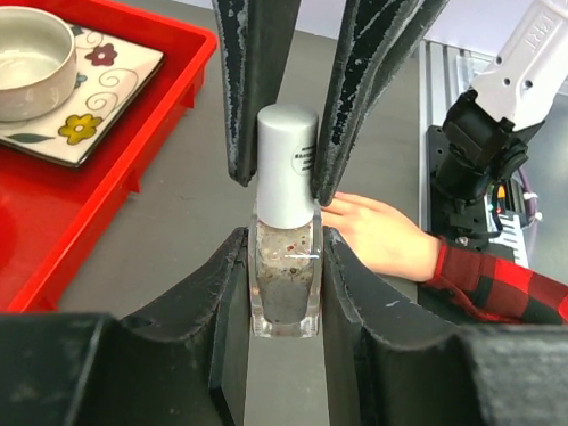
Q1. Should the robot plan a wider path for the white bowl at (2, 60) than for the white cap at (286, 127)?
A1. yes

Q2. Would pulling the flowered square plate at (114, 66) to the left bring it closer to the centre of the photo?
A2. no

